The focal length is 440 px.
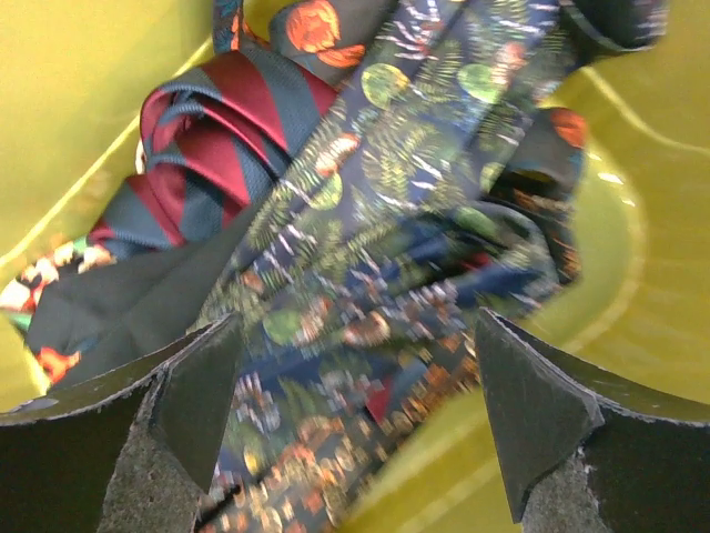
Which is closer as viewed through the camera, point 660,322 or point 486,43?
point 486,43

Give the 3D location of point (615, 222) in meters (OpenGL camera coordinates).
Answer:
(0.135, 0.024, -0.230)

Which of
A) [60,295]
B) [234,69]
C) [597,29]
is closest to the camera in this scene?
[597,29]

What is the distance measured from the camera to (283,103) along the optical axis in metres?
0.177

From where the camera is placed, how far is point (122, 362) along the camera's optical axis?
0.212m

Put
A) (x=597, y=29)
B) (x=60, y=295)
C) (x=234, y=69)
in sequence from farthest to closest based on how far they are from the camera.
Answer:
1. (x=60, y=295)
2. (x=234, y=69)
3. (x=597, y=29)

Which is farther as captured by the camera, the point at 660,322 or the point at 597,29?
the point at 660,322

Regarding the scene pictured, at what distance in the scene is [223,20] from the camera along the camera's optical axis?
19.1 centimetres

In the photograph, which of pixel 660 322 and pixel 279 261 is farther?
pixel 660 322

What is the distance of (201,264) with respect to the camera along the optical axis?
0.192 metres

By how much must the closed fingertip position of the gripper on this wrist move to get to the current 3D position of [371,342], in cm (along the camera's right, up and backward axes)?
(0.5, -1.0, -1.8)

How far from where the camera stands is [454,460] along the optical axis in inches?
9.21

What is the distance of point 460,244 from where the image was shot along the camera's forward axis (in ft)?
0.564

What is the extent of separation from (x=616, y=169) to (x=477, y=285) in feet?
0.413

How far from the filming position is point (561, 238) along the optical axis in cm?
20.2

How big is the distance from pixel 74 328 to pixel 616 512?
0.251m

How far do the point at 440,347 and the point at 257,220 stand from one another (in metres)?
0.106

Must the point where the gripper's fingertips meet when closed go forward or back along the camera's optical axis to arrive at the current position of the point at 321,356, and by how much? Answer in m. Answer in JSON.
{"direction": "forward", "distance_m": 0.030}

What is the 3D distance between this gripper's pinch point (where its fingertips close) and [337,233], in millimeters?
39

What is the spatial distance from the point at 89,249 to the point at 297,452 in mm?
169

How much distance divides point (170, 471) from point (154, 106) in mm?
147

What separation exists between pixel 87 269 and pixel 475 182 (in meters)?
0.201

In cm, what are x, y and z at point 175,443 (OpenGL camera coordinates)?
(-4.1, -3.9, -9.6)

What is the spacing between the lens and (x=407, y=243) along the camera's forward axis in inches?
6.78

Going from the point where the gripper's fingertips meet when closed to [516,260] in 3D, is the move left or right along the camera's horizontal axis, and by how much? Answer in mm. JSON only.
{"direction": "right", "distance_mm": 55}

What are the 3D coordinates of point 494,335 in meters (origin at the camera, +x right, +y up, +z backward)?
(0.039, -0.020, -0.129)

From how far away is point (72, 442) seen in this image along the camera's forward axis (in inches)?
2.44
